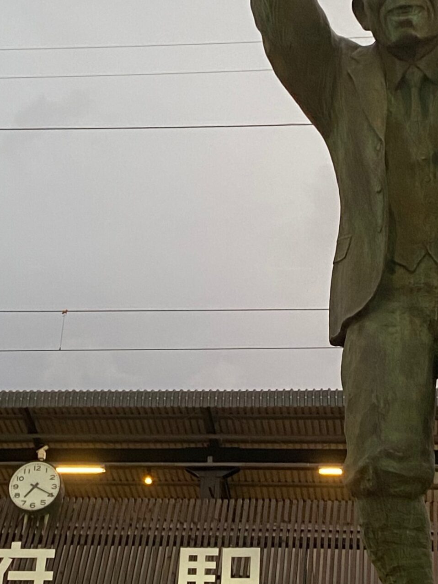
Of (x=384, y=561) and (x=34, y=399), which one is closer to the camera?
(x=384, y=561)

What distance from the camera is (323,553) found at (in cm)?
1011

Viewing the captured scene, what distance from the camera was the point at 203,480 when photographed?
474 inches

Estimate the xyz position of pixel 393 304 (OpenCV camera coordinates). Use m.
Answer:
(0.43, 0.03, 2.82)

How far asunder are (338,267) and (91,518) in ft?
26.7

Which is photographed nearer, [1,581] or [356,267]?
[356,267]

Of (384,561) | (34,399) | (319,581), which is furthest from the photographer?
(34,399)

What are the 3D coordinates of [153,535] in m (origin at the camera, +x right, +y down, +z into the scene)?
(-0.60, 2.25, 10.37)

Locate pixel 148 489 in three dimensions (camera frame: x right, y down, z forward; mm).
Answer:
(-804, 2264, 12862)

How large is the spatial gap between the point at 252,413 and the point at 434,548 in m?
2.46

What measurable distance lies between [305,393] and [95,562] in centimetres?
277

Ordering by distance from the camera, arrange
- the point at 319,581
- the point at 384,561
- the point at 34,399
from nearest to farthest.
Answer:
the point at 384,561
the point at 319,581
the point at 34,399

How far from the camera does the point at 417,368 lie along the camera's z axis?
8.95 ft

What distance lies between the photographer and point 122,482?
12689 millimetres

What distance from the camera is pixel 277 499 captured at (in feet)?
38.8

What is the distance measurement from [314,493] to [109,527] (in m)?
2.89

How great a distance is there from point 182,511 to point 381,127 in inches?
321

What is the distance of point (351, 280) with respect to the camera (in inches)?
113

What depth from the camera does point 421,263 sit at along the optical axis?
2.85 m

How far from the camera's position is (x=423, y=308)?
2.80 m

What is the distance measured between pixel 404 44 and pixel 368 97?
6.2 inches

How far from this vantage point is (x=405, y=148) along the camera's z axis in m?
2.93

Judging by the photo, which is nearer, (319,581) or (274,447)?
(319,581)
